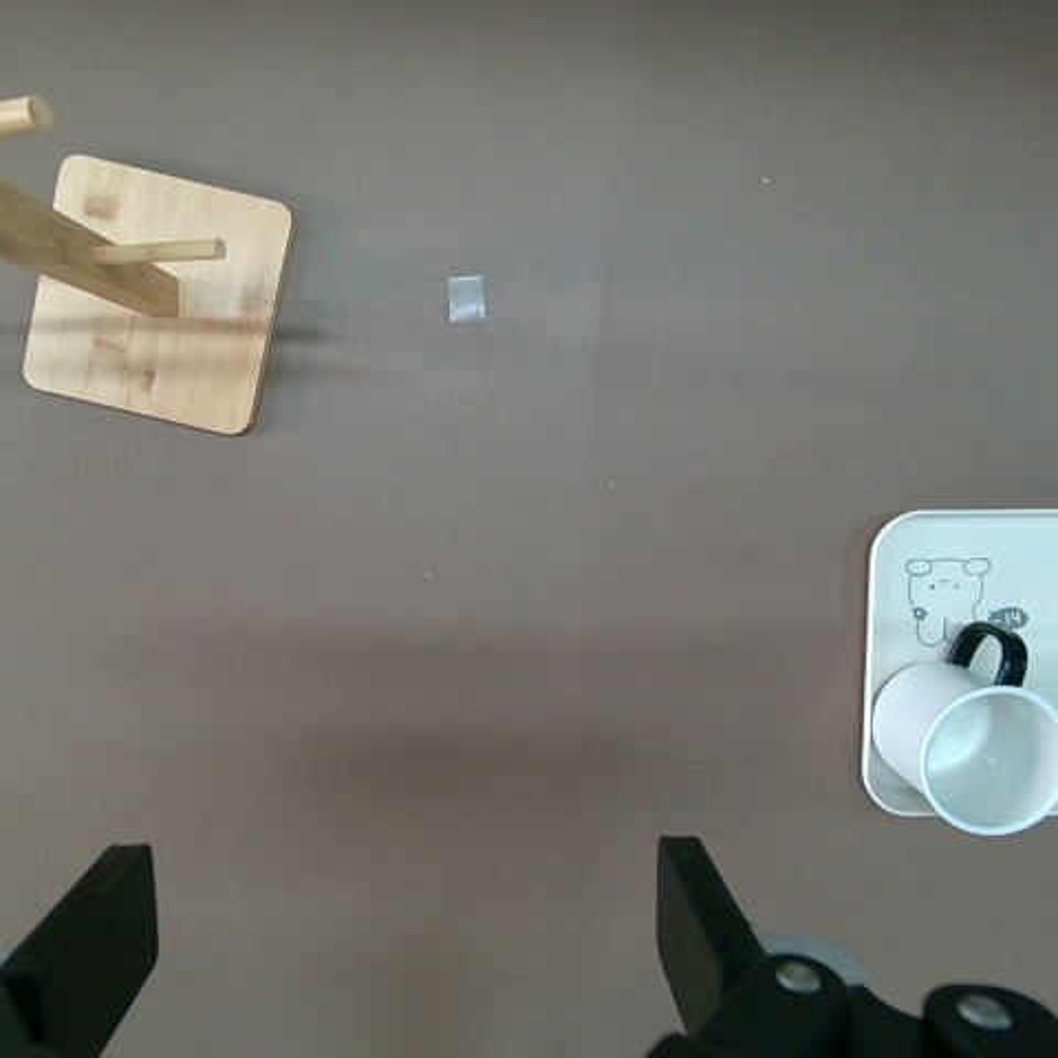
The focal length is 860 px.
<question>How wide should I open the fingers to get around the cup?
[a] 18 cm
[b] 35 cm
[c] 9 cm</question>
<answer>[c]</answer>
